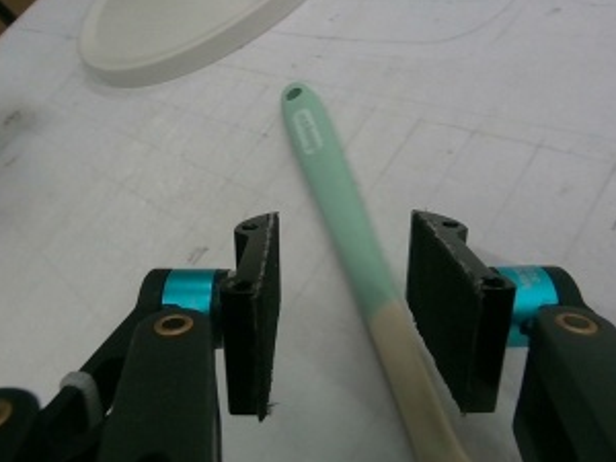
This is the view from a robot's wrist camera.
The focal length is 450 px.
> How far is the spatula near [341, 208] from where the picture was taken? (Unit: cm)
14.2
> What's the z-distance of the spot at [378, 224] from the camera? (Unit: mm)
137
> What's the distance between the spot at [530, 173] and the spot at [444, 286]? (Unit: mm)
62
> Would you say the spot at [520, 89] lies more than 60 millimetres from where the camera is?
Yes
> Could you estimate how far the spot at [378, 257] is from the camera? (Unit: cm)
13.0
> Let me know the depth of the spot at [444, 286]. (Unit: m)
0.082
